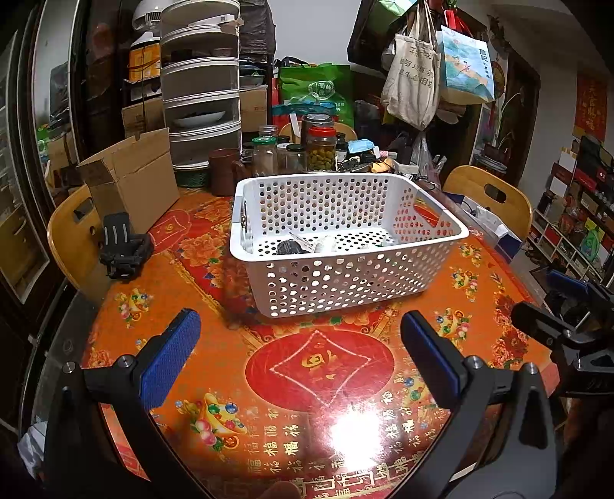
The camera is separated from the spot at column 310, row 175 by 0.392 m.
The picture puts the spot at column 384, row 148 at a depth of 1.116 m.
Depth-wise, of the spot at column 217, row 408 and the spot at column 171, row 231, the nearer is the spot at column 217, row 408.
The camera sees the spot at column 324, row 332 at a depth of 0.297 m.
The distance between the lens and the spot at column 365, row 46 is 0.714 m.
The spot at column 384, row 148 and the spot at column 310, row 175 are 0.921 m apart.
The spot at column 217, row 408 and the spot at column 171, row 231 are 0.384 m apart.
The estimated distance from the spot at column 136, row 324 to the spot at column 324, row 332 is 0.276 m.
